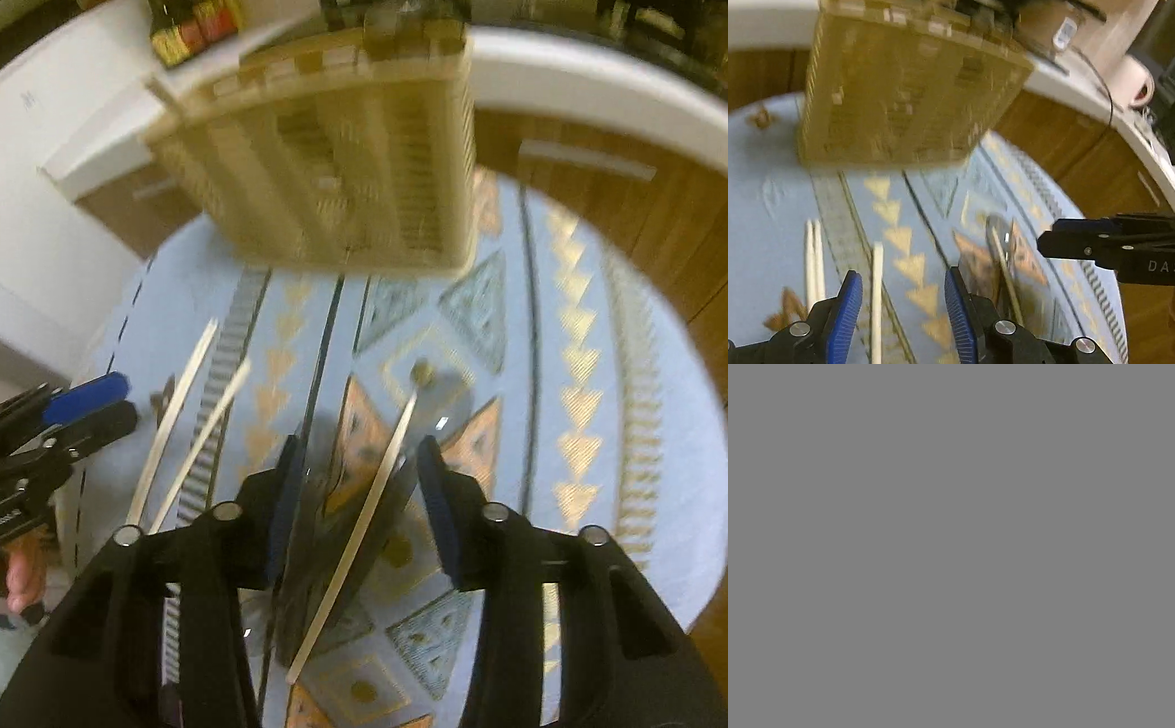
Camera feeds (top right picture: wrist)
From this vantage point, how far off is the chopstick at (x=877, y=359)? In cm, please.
Approx. 14.6 centimeters
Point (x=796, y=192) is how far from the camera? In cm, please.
Approx. 19.6 centimeters
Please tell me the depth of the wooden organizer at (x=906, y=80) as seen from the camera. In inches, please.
Approx. 7.3 inches
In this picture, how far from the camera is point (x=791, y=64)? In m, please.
Approx. 0.257 meters
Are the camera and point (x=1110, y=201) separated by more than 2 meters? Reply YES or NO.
NO
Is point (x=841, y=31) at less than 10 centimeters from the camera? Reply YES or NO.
NO
